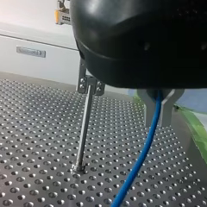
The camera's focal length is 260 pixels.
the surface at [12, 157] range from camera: 35.1 cm
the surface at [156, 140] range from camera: 47.0 cm
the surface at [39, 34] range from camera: 122.2 cm
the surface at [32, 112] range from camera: 50.0 cm
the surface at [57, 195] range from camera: 29.2 cm
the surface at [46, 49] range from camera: 115.3 cm
